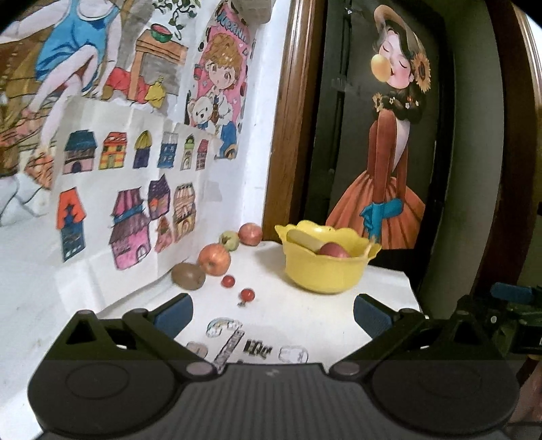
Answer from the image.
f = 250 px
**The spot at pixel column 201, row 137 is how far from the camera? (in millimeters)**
445 millimetres.

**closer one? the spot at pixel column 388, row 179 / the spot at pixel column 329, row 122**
The spot at pixel column 329, row 122 is closest.

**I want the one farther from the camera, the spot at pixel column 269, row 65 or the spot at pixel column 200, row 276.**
Looks like the spot at pixel column 269, row 65.

